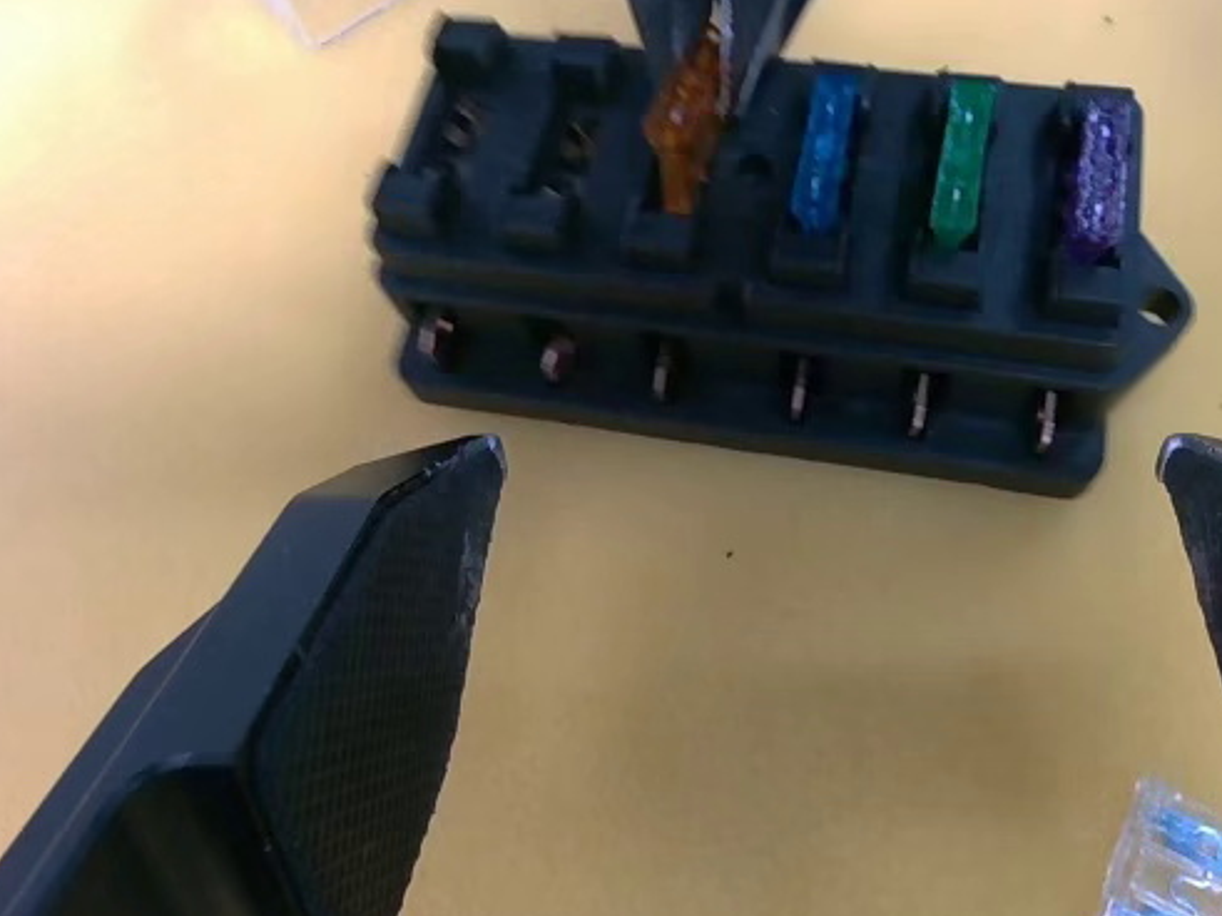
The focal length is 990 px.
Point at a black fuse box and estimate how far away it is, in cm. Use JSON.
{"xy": [558, 299], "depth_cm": 12.5}
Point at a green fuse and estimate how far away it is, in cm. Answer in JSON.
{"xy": [956, 192], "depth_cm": 11.5}
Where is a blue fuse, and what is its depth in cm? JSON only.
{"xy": [834, 95], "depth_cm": 12.1}
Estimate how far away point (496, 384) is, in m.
0.136
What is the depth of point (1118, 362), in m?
0.117
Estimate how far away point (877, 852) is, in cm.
10.9
